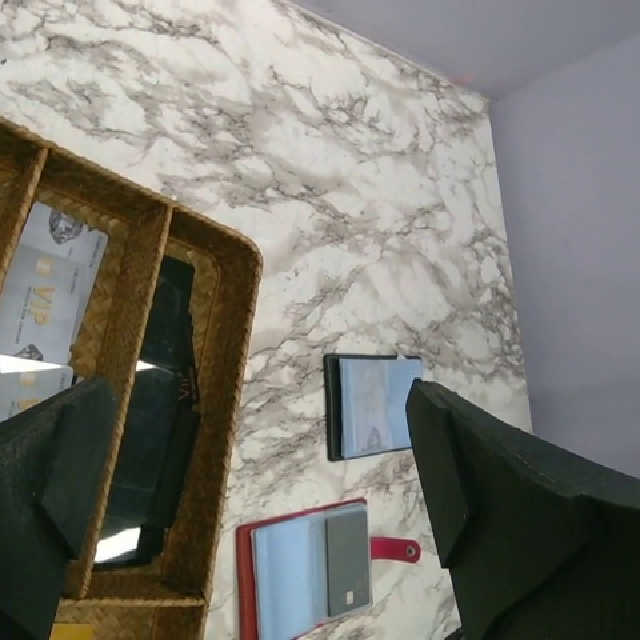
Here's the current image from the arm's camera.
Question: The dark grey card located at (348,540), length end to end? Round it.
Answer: Somewhere around 0.09 m.

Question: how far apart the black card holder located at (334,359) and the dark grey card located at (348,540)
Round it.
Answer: Close to 0.17 m.

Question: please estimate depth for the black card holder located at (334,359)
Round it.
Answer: Maybe 0.52 m.

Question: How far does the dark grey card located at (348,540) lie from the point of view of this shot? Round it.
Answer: That's 0.49 m.

